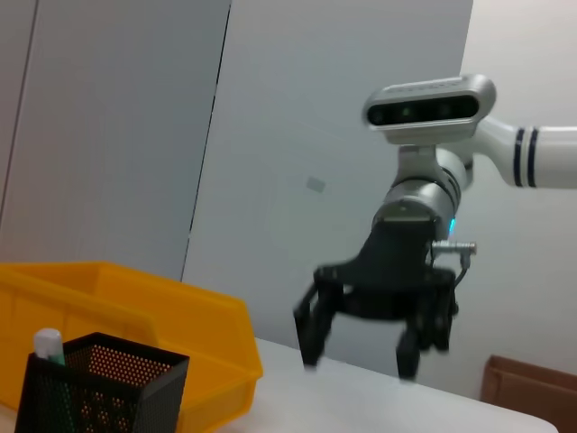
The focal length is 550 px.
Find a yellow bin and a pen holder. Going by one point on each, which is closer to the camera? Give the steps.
Yellow bin: pixel (78, 299), depth ≈ 43.7 cm
Pen holder: pixel (119, 385), depth ≈ 30.2 cm
Compare the depths: 30.2 < 43.7
Closer to the camera: pen holder
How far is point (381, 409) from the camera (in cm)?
66.3
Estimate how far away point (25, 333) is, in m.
0.468
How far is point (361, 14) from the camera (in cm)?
92.6
